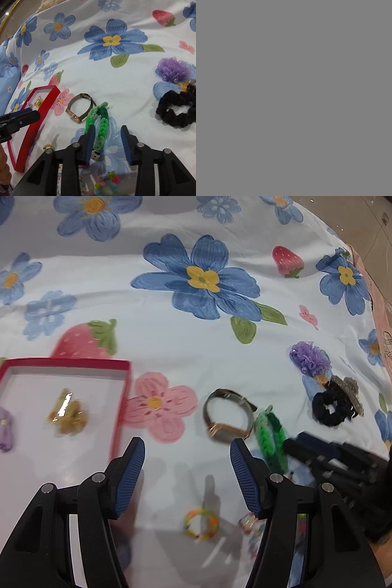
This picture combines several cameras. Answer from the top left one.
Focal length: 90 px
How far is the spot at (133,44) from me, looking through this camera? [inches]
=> 10.8 in
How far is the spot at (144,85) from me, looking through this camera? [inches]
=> 6.4 in
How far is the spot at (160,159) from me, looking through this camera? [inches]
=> 2.1 in
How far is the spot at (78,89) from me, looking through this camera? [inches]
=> 9.0 in
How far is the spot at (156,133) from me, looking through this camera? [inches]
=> 4.2 in
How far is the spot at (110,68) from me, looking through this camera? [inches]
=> 9.0 in
